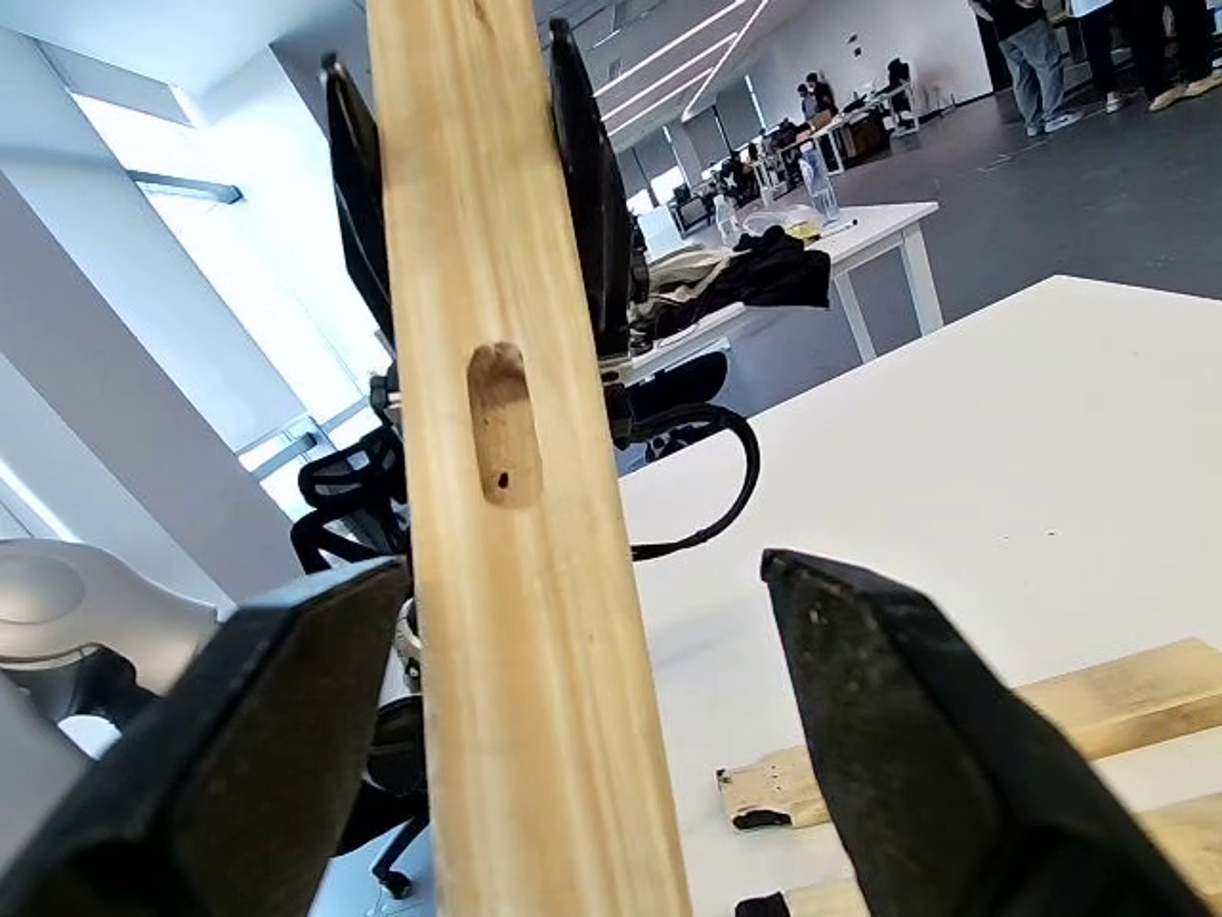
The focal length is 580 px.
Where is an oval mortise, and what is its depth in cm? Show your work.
Position in the image: (505, 419)
Opposite edges: (471, 431), (533, 421)
Size in pixels = sqrt((533 - 471)^2 + (431 - 421)^2) = 63 px
Physical size ≈ 1.2 cm
Depth = focal length * physical size / size in pixels = 580 * 1.2 / 63 = 11.0 cm
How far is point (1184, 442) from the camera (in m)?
0.384
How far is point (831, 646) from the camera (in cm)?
7.9
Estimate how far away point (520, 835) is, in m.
0.086
